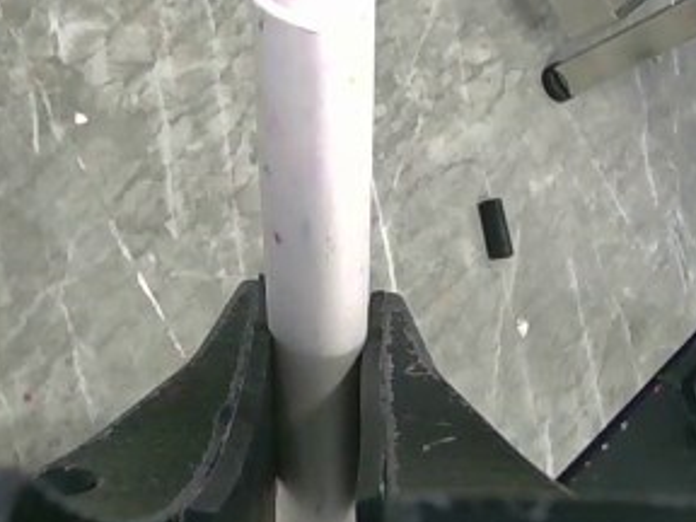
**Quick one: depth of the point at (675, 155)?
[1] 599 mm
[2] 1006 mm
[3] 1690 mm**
[1]

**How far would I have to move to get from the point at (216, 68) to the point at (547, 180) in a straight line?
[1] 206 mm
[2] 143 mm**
[1]

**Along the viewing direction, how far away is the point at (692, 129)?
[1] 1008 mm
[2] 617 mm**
[2]

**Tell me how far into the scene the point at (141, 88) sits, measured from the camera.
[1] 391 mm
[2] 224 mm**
[1]

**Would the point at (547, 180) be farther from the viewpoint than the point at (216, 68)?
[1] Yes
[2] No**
[1]

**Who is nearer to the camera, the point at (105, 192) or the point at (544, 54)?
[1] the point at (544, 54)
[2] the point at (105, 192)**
[2]

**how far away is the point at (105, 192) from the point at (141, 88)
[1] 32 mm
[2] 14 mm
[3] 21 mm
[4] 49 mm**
[4]

